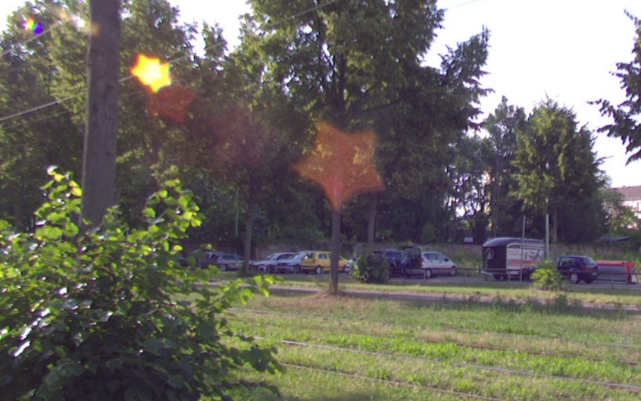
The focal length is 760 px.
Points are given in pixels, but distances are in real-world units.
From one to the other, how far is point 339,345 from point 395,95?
11620mm

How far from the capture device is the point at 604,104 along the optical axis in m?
13.5

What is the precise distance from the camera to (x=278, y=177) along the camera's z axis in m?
41.3

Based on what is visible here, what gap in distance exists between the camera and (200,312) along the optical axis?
225 inches

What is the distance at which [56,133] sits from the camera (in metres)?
34.5

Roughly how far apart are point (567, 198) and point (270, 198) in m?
19.7

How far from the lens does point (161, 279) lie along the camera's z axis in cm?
562

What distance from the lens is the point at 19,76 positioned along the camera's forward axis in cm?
3394

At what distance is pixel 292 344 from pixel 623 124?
7.28 metres

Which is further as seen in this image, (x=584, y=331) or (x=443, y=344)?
(x=584, y=331)

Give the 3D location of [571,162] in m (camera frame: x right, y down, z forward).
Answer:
(9.19, -1.37, 26.68)

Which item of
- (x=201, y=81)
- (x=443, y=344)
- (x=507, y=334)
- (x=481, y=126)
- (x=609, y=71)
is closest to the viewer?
(x=443, y=344)

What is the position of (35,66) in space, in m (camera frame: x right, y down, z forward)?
(-12.23, -5.67, 35.53)

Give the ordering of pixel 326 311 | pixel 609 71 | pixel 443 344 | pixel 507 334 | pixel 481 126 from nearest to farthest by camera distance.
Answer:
pixel 443 344 → pixel 507 334 → pixel 609 71 → pixel 326 311 → pixel 481 126

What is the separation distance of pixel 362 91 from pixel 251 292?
14695 mm

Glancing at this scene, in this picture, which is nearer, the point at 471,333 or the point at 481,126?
the point at 471,333

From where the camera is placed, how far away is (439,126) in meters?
19.8

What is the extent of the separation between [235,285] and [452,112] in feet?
47.4

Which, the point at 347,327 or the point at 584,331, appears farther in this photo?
the point at 347,327

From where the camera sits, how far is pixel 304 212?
8041 cm

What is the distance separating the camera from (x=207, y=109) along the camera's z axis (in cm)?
2674

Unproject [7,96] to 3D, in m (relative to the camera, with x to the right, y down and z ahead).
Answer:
(-12.44, -4.02, 32.86)

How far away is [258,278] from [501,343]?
639cm
